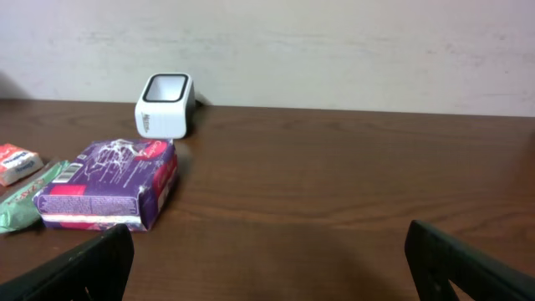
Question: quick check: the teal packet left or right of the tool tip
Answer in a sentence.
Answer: To reach the teal packet, the hand has to go left.

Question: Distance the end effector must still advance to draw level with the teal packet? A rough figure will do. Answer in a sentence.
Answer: Only counting the approach direction, the teal packet is forward of the fingertip plane by 15 centimeters.

